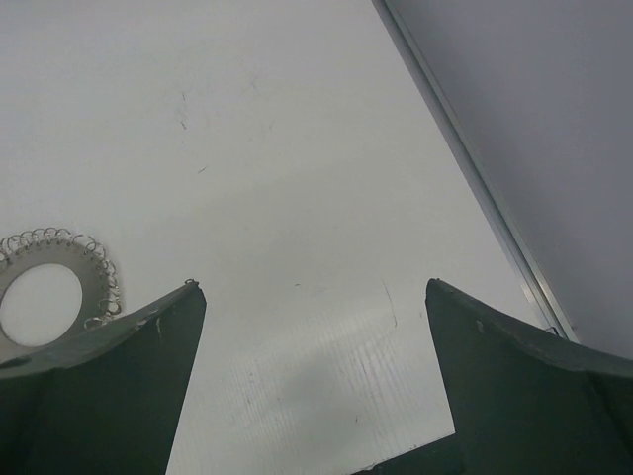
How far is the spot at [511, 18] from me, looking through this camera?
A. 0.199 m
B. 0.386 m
B

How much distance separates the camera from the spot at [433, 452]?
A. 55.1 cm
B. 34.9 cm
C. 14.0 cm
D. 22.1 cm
B

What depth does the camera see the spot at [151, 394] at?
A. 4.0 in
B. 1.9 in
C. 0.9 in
A

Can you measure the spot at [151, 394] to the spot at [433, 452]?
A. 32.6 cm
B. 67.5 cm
A

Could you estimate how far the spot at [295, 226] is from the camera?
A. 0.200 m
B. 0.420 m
B

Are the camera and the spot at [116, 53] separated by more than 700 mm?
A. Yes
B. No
B

